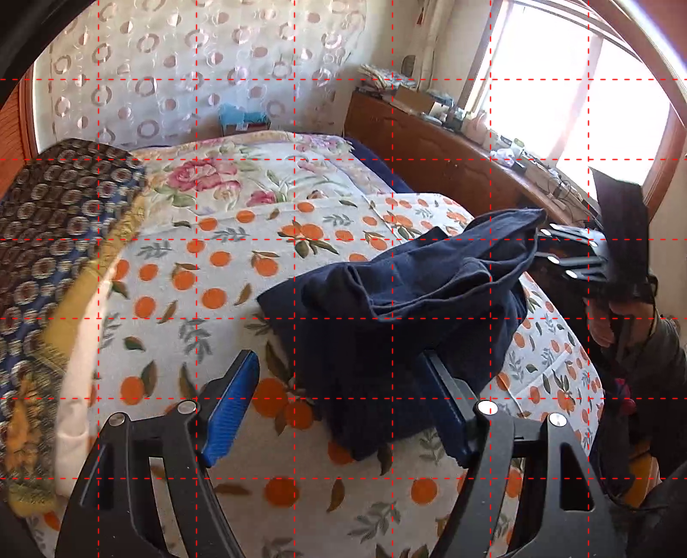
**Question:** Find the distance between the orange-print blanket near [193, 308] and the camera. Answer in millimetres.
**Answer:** 183 mm.

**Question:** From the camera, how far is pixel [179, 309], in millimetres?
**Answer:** 179 mm.

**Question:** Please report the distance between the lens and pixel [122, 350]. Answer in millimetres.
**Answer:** 144 mm.

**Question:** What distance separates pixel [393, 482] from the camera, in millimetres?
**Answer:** 136 mm.

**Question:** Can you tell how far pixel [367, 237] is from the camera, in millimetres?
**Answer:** 287 mm.

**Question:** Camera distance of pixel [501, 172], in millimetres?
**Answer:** 1043 mm.

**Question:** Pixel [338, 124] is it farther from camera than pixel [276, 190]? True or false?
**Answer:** True.

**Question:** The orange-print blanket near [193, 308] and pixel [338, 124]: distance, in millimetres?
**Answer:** 2141 mm.

